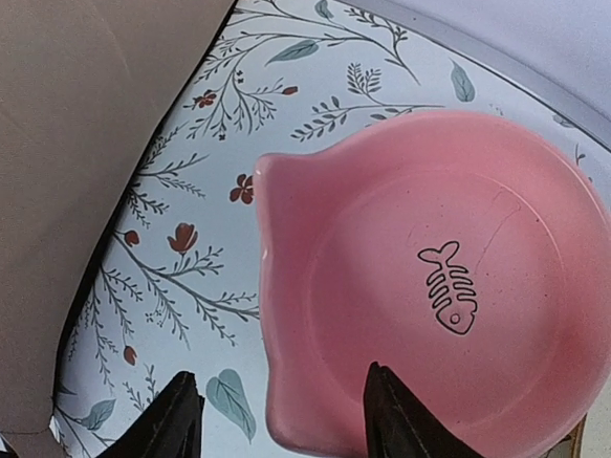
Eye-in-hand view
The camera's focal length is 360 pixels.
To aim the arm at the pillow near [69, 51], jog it 3.9 inches to the left and 3.7 inches up.
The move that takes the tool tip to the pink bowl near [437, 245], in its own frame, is 2.2 inches to the right, 0.9 inches up and 1.6 inches forward.
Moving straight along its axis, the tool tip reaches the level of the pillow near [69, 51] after 3.8 inches.
